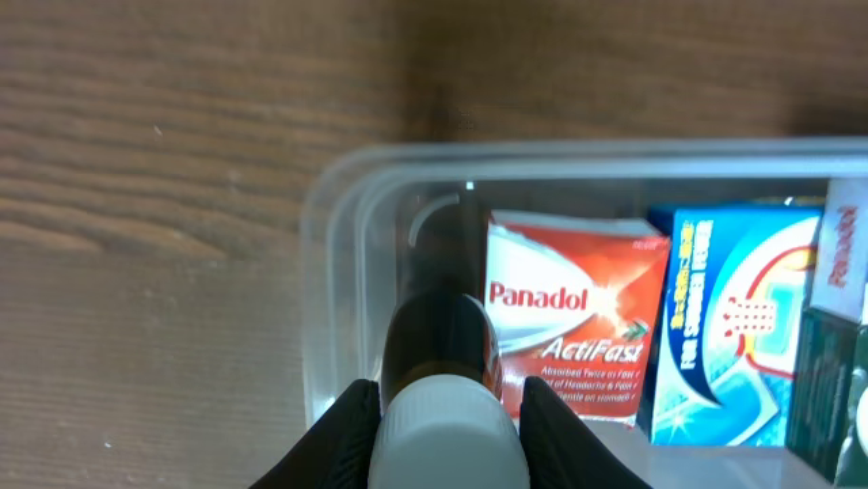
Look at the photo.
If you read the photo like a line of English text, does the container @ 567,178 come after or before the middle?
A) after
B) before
A
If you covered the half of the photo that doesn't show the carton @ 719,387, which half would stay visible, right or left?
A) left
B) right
B
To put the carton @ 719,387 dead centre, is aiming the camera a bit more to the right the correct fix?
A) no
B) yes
B
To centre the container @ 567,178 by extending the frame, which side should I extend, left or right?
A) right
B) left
A
